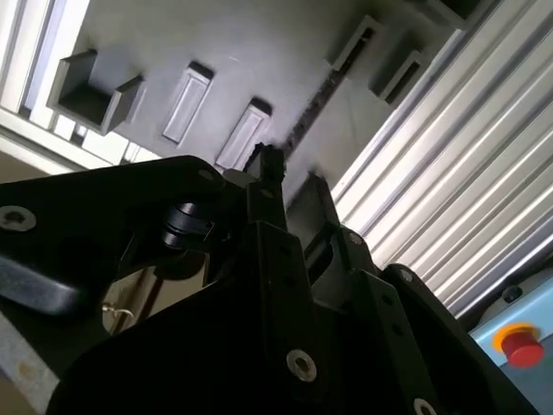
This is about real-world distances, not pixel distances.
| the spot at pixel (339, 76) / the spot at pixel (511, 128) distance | 138 millimeters |
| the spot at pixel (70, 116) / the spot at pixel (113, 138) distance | 52 millimeters |
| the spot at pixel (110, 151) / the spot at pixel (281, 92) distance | 140 millimeters |
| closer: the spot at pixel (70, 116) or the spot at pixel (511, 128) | The spot at pixel (70, 116) |
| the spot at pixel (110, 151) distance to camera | 292 millimeters |
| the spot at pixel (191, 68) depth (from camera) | 249 millimeters |
